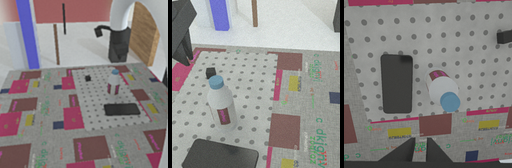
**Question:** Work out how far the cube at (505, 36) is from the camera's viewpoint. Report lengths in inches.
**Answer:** 12.2

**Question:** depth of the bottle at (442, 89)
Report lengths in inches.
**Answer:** 8.9

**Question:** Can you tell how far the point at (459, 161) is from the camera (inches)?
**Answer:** 17.9

